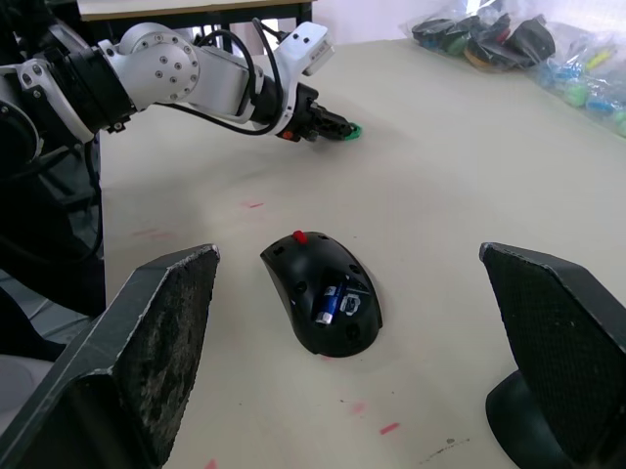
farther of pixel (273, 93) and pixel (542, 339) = pixel (273, 93)
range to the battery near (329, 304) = 23.3 centimetres
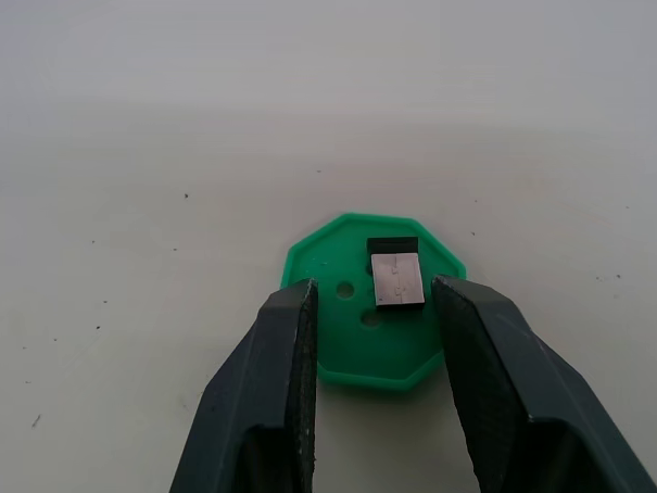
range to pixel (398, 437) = 8.6 centimetres
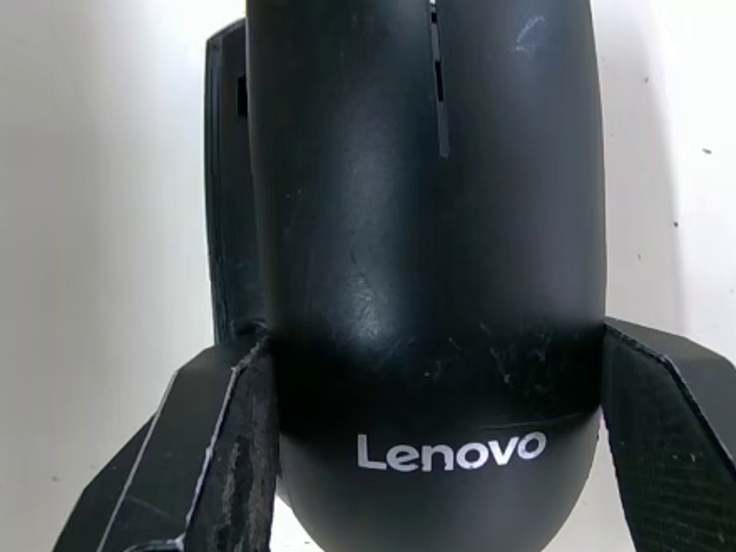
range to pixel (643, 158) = 13.2 centimetres
